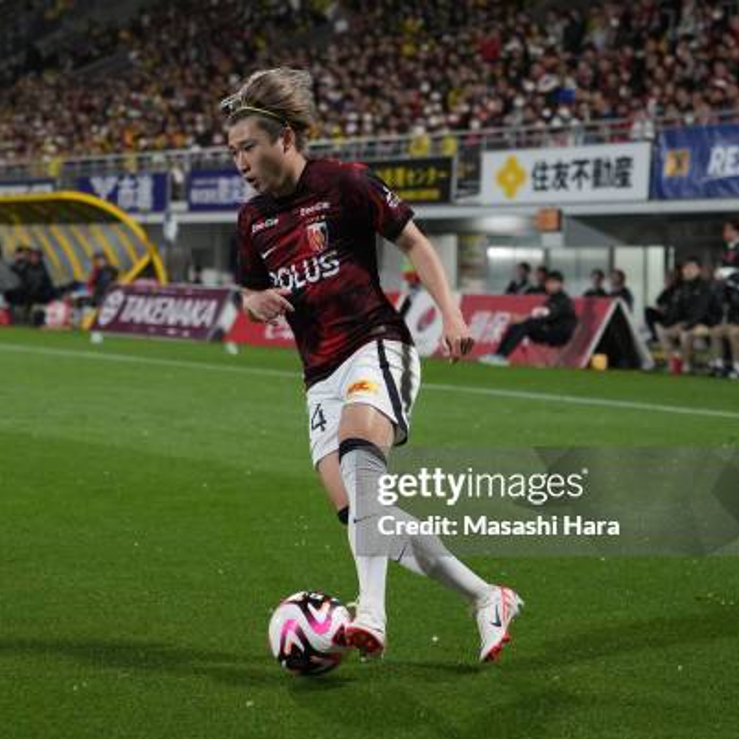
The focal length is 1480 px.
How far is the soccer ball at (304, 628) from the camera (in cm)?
535.2
